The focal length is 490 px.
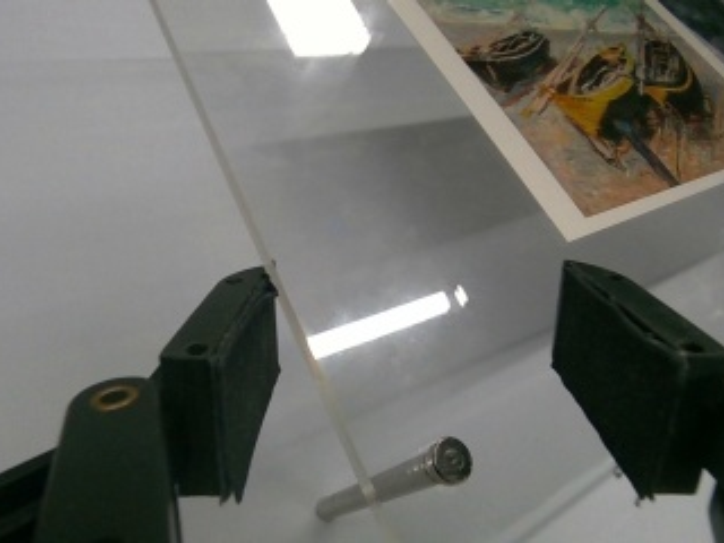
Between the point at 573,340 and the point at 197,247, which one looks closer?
the point at 573,340

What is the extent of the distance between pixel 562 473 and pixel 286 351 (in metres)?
0.10

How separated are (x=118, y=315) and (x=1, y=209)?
5.8 centimetres

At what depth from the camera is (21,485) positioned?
5.9 cm

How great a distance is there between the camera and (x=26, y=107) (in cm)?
19.6

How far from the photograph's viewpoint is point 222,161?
0.20m

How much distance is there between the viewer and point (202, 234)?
183 millimetres

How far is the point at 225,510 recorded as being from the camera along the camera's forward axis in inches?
5.16

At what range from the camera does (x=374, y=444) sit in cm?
15.3

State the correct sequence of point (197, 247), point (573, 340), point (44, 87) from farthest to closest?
point (44, 87) > point (197, 247) > point (573, 340)

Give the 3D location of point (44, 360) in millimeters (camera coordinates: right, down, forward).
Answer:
(-91, 26, 141)

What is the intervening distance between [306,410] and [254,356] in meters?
0.07

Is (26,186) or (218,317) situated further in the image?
(26,186)

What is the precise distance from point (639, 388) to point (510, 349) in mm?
117

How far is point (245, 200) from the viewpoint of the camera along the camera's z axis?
0.20 meters

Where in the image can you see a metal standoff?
(399, 478)

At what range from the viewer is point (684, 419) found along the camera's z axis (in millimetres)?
68

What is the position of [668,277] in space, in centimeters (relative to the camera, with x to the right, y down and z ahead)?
(15.1, 0.3, 24.0)
